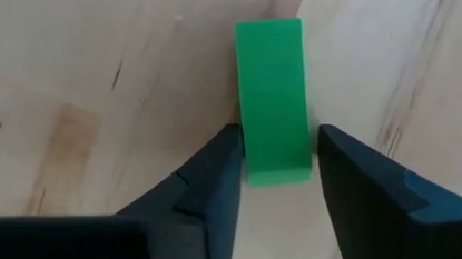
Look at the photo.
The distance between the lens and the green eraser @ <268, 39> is 8.4 centimeters.
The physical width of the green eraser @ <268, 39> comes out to 1.5 centimeters.
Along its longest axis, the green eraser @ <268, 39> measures 3.9 centimeters.
